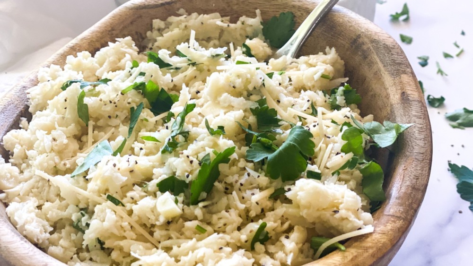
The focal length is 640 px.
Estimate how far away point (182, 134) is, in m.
0.28
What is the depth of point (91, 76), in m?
0.34
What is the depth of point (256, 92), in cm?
30.0
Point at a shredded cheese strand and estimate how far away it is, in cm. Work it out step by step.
Location: (99, 200)
Endpoints: (36, 170), (158, 244)
Apparent size = sqrt((158 - 36)^2 + (244 - 170)^2) = 143 px
Actual size: about 6.0 cm
Distance = focal length * actual size / apparent size = 640 * 6.0 / 143 = 26.9 cm
